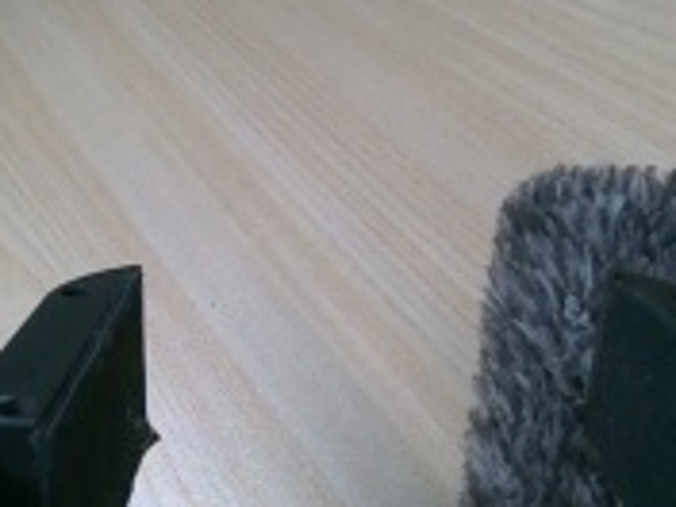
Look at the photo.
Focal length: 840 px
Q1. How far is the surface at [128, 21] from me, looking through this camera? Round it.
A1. 24 centimetres

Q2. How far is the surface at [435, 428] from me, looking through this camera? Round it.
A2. 15 centimetres

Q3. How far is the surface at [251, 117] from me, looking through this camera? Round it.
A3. 21 centimetres

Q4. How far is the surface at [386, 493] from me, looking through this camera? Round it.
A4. 15 centimetres

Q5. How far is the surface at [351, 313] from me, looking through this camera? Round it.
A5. 17 centimetres

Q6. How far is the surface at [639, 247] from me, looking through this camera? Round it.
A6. 10 centimetres

